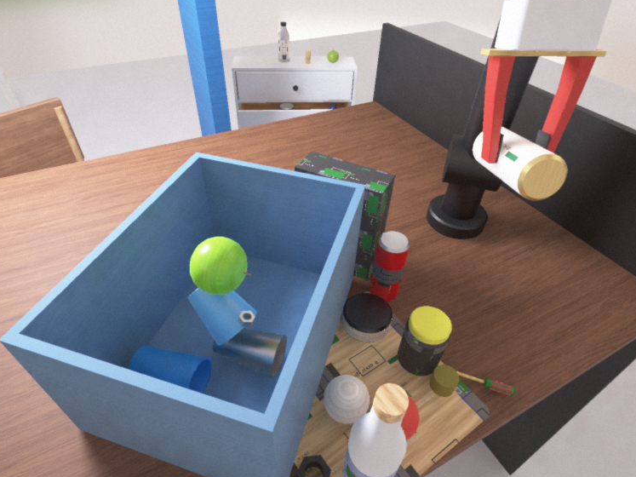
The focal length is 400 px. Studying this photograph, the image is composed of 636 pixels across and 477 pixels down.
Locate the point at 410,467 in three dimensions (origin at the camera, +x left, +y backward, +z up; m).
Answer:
(-0.124, -0.528, -0.306)

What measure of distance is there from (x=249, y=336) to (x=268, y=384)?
82mm

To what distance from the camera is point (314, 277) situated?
2.538ft

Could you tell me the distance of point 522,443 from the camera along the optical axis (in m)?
1.25

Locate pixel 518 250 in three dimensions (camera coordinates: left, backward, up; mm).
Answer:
(-429, -853, -27)

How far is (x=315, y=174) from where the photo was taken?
676mm

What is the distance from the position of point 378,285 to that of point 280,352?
0.21 metres

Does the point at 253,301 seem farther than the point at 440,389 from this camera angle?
Yes

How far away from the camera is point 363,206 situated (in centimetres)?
66.8

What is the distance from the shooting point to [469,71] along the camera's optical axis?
1.02 metres

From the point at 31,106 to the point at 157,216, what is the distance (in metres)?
1.25

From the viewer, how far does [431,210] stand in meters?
0.89

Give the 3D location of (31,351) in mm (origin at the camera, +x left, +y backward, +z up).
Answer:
(287, -394, -113)

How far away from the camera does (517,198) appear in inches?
39.19

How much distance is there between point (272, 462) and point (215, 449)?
7.1 cm

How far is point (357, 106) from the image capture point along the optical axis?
54.13 inches

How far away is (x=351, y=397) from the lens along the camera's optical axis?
0.53m

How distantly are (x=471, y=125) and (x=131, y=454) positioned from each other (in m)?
0.76

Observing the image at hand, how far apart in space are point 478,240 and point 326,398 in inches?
20.38
